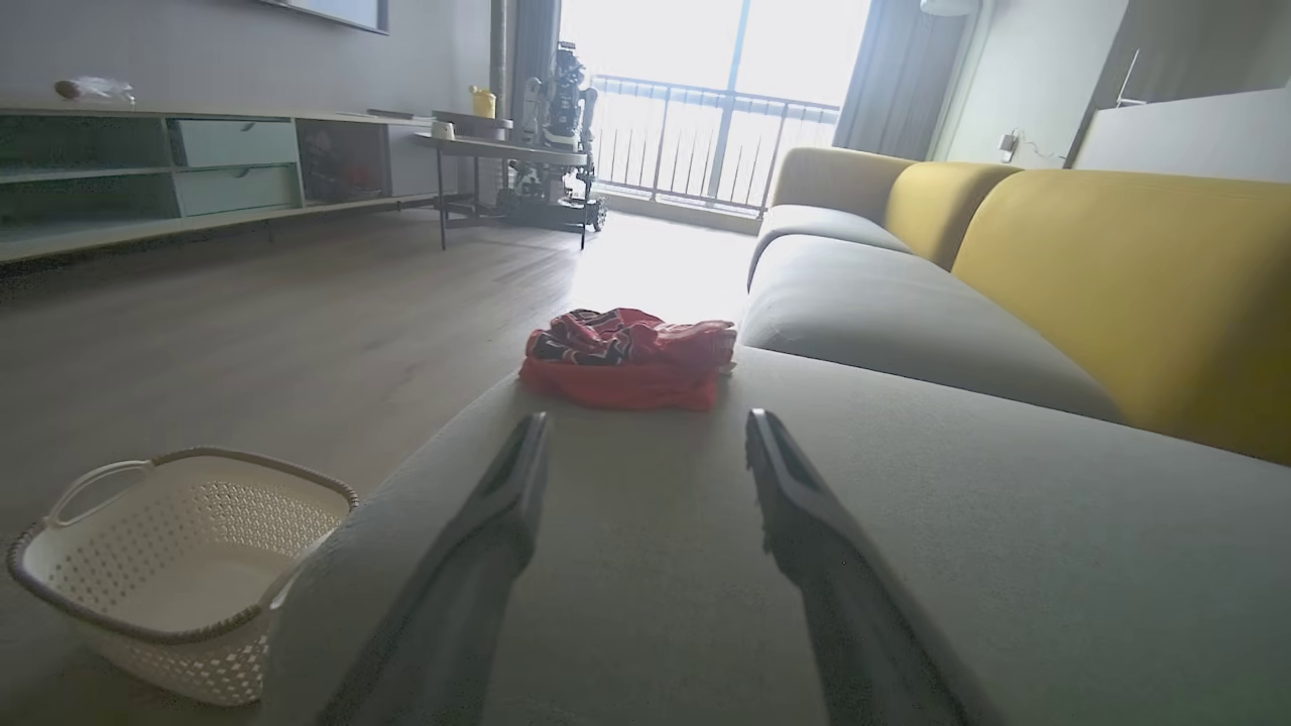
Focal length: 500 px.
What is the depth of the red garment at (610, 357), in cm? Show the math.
Physical size ≈ 17.5 cm
Edges: (526, 348), (719, 370)
Size in the image = √((719 − 526)² + (370 − 348)²) = 194 px
Distance from the camera = focal length × physical size / size in the image = 500 × 17.5 / 194 = 45.1 cm
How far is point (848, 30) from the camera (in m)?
3.20
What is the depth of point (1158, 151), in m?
1.17
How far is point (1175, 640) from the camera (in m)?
0.26
